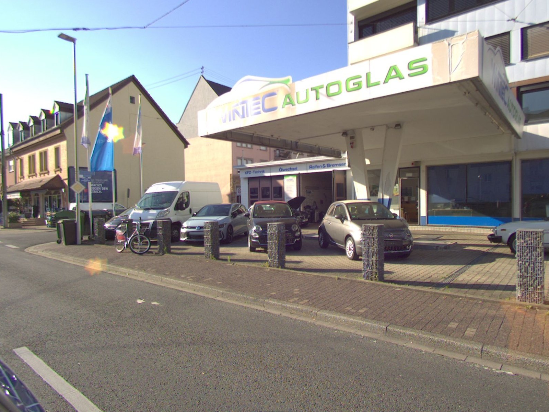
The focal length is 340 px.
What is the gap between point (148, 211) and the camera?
1339 centimetres

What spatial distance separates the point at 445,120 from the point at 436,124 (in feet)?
1.52

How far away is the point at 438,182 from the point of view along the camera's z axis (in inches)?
632

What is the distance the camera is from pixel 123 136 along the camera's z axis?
1218 inches

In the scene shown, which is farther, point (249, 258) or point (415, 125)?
point (415, 125)

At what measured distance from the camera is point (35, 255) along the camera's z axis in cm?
1244

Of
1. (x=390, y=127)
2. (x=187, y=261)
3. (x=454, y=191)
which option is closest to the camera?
(x=187, y=261)

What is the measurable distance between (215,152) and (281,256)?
36707 mm

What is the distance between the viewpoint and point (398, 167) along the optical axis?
11.6m

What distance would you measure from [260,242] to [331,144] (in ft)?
24.1

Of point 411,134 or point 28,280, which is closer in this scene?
point 28,280

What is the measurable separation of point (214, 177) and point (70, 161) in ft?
58.4

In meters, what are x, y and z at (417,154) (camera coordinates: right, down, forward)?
(6.65, -2.32, 15.88)

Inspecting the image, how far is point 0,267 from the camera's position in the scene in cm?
958

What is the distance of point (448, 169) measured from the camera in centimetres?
1573

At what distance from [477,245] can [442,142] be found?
594 centimetres

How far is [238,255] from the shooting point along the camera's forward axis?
990 cm

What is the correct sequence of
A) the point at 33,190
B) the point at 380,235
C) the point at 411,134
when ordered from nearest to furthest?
1. the point at 380,235
2. the point at 411,134
3. the point at 33,190

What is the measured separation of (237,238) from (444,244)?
7.85m

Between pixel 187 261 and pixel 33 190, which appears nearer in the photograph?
pixel 187 261

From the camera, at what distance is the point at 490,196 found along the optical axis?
1469 centimetres

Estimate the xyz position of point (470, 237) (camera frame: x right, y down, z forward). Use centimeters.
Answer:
(757, 116, 1317)

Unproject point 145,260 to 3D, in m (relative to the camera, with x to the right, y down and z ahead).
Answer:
(-3.63, 1.50, 9.68)
